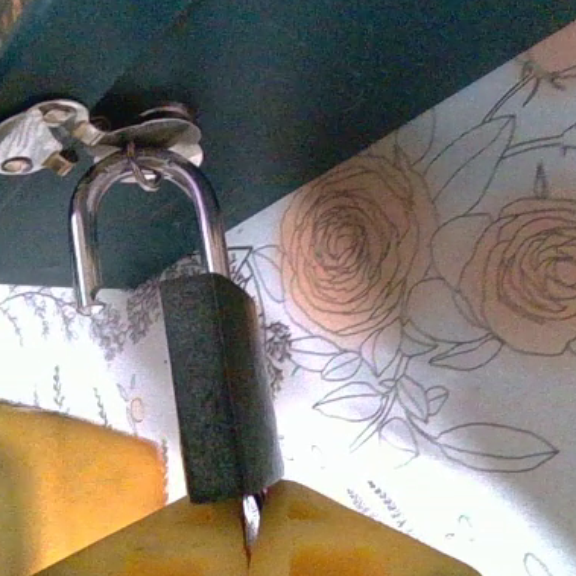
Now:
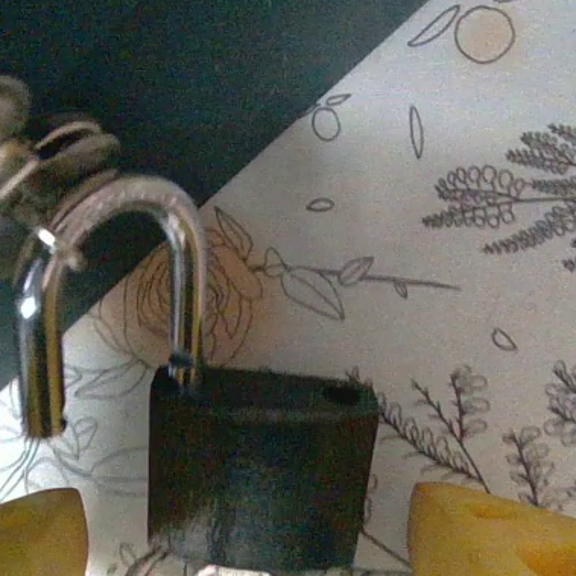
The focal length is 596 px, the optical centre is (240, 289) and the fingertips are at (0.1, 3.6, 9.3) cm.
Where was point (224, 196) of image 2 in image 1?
out of view
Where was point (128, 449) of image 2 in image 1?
[478, 422]
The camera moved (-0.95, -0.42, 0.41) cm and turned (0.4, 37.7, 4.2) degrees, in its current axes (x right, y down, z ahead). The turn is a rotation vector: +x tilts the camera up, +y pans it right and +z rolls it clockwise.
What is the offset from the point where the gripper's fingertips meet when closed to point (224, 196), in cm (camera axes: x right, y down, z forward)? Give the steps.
In image 1: out of view, so can't triangulate
Depth by eye ≈ 10.2 cm
Right of the camera = (x − centre x) × depth / focal length = (224 − 240) × 10.2 / 596 = -0.3 cm
Down from the camera = (y − centre y) × depth / focal length = (196 − 289) × 10.2 / 596 = -1.6 cm
From the fingertips = (right, down, depth) − fingertips = (-0.3, -1.6, 10.2) − (0.1, 3.6, 9.3) = (-0.4, -5.2, 0.9) cm
Between the fingers? no
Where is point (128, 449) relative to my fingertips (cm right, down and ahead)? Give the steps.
In image 1: (478, 422)
Lens distortion: small
Without the rotation = (478, 422) rotated by (-0.4, -37.7, -4.2) degrees = (79, 419)
Shift in x = 79 − 128 = -49 px
Pixels from centre = 79 − 240 = -161 px
Depth = (focal length × move right − pixels from centre × move ahead) / shift = (596 × (-0.95) − (-161) × 0.41) / (-49) = (-566.2 − (-66.01)) / (-49) = -500.19 / (-49) = 10.2 cm
Right of the camera = (x − centre x) × depth / focal length = (128 − 240) × 10.2 / 596 = -1.9 cm
Down from the camera = (y − centre y) × depth / focal length = (449 − 289) × 10.2 / 596 = 2.7 cm
From the fingertips = (right, down, depth) − fingertips = (-1.9, 2.7, 10.2) − (0.1, 3.6, 9.3) = (-2.0, -0.9, 0.9) cm
Between the fingers? maybe
